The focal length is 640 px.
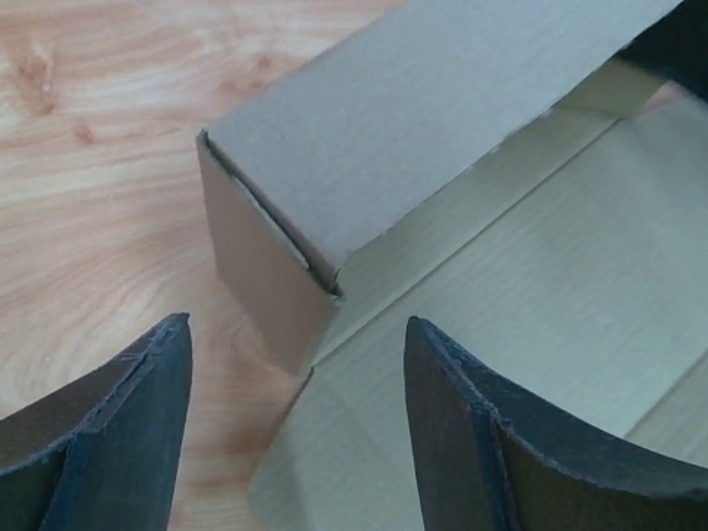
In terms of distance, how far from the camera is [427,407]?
122 mm

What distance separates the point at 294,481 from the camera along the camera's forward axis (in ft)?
0.707

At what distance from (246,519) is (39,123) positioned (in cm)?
16.5

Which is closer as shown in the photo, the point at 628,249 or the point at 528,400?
the point at 528,400

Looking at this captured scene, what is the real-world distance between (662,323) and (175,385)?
0.205 meters

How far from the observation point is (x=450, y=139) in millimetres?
146

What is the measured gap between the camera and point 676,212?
0.900 feet

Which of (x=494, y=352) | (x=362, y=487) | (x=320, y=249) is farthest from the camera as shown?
(x=494, y=352)

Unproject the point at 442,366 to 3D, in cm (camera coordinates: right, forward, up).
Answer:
(1.5, 11.3, -1.7)

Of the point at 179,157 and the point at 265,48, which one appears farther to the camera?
the point at 265,48

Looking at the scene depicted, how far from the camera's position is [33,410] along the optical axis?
0.286 feet

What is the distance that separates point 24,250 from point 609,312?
221mm

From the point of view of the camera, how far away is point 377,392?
0.753 feet

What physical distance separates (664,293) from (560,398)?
0.064 meters

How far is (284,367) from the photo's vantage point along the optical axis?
0.224 metres

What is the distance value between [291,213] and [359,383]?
0.355 ft

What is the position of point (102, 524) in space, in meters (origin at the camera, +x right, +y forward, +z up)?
(-0.032, 0.079, -0.033)

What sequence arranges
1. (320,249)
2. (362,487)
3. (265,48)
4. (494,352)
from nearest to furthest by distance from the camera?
1. (320,249)
2. (362,487)
3. (494,352)
4. (265,48)

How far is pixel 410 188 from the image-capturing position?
0.459ft

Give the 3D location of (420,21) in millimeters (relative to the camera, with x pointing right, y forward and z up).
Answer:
(16, 160, 61)

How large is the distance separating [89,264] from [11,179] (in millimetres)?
45

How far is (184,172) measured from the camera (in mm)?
240

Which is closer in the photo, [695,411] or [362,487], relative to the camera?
[362,487]
